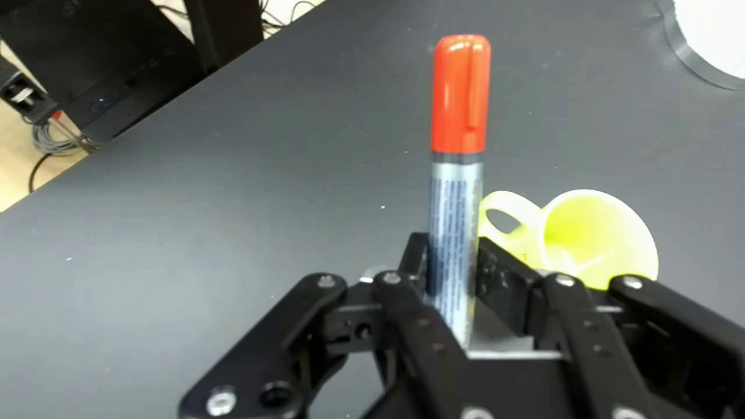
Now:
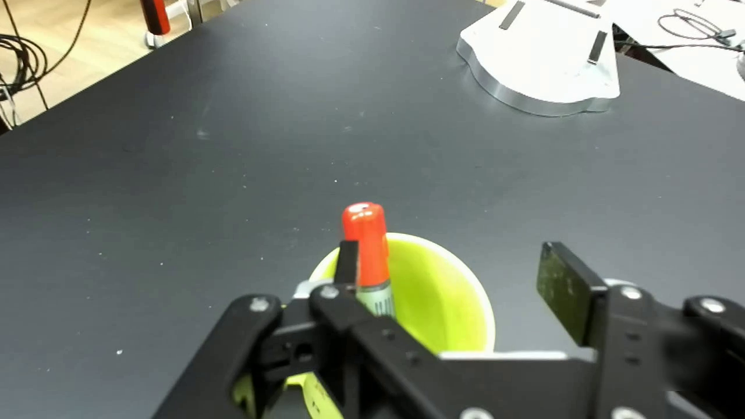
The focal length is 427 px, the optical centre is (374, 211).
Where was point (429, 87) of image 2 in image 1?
[620, 36]
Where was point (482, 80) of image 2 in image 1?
[671, 35]
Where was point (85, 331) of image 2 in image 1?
[362, 186]
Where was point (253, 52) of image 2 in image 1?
out of view
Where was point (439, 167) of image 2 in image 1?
[613, 117]
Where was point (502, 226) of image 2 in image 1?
[653, 179]
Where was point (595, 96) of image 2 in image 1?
out of view
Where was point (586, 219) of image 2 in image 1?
[726, 188]
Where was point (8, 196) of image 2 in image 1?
[303, 76]
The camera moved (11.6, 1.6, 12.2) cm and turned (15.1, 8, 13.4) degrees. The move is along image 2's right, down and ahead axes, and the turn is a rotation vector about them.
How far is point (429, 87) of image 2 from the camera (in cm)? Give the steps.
In image 1: (620, 36)
Lens distortion: small
Without the rotation = (620, 36) rotated by (-15.1, -8, -13.4) degrees = (503, 125)
Shift in x = 503 - 429 = 74 px
Pixels from centre = 503 - 374 = 129 px
Depth = (focal length * move right - pixels from centre * move ahead) / shift = (427 * 11.6 - 129 * 12.2) / 74 = (4953.2 - 1573.8) / 74 = 3379.4 / 74 = 45.7 cm
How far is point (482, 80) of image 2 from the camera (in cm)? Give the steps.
In image 1: (671, 35)
Lens distortion: small
Without the rotation = (671, 35) rotated by (-15.1, -8, -13.4) degrees = (543, 116)
Shift in x = 543 - 482 = 61 px
Pixels from centre = 543 - 374 = 169 px
Depth = (focal length * move right - pixels from centre * move ahead) / shift = (427 * 11.6 - 169 * 12.2) / 61 = (4953.2 - 2061.8) / 61 = 2891.4 / 61 = 47.4 cm
